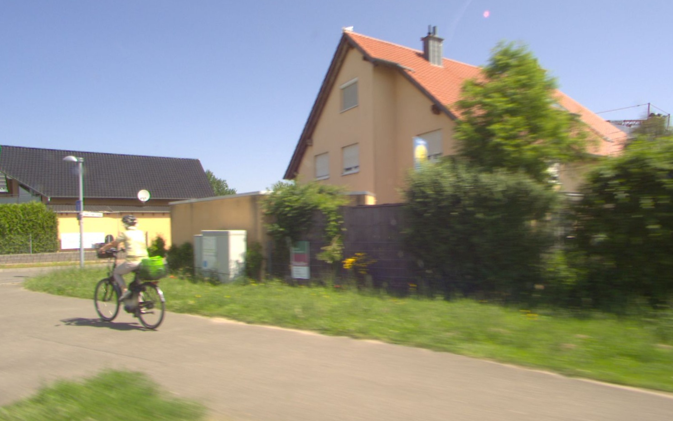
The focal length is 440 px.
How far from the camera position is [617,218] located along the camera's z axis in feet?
25.2

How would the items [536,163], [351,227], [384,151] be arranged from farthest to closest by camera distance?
[384,151] > [351,227] > [536,163]

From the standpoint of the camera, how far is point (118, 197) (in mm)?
36291

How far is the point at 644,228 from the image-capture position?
7.47 metres

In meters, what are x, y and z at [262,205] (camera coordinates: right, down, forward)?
(-2.11, -0.14, 12.83)

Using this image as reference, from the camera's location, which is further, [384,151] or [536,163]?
[384,151]

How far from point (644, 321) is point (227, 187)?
74411 millimetres

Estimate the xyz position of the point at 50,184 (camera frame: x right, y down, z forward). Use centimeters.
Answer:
(-2148, -184, 3460)

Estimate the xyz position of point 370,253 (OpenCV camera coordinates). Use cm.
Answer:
(87, 104, 1113)

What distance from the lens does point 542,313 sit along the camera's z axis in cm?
805

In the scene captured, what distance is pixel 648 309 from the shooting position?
618cm

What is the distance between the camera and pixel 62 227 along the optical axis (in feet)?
97.9

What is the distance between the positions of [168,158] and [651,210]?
4196 cm

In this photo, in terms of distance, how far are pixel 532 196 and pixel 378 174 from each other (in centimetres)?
1015

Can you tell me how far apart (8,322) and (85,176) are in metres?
32.7

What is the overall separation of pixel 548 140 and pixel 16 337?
9.86m

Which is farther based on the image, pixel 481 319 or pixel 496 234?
pixel 496 234

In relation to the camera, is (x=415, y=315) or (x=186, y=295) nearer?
(x=415, y=315)

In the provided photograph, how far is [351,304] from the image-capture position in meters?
8.68

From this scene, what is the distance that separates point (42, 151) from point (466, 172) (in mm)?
39360

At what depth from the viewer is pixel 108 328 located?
7191mm

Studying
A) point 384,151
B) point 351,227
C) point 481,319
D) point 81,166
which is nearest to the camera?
point 481,319

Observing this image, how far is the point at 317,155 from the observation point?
2246 centimetres
